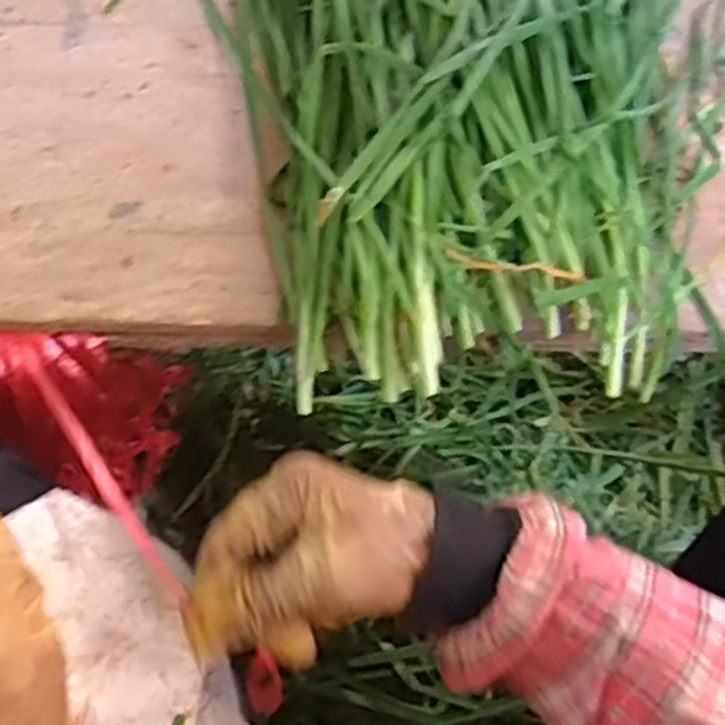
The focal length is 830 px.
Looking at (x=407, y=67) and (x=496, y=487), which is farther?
(x=496, y=487)

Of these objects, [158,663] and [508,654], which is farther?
[158,663]

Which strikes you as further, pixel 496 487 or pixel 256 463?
pixel 256 463

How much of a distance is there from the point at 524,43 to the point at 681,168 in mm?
120

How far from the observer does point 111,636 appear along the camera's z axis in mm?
376

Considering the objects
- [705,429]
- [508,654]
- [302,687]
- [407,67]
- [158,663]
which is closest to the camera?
[508,654]

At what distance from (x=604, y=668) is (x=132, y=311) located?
27.8 cm

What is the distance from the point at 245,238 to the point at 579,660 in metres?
0.266

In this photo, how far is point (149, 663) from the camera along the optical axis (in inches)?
15.28

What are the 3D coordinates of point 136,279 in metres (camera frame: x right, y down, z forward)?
(-0.123, -0.045, 0.438)

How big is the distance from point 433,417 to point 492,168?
31.6 cm

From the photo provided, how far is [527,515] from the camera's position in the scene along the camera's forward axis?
1.207 feet

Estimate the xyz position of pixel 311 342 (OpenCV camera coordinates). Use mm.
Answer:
(-27, -10, 418)

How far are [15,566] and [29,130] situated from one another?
0.876ft

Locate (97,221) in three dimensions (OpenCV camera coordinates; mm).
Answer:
(-147, -78, 446)

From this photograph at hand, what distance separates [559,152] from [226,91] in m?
0.193

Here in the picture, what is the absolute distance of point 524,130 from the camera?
1.483 ft

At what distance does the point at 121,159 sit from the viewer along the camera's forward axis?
46.5 centimetres

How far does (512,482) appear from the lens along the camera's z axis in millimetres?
662

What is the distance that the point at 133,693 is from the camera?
37.0 cm

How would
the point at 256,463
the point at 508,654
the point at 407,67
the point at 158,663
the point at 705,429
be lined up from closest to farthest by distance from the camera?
the point at 508,654, the point at 158,663, the point at 407,67, the point at 256,463, the point at 705,429

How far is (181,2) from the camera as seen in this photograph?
1.683ft

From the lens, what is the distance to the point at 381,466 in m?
0.669
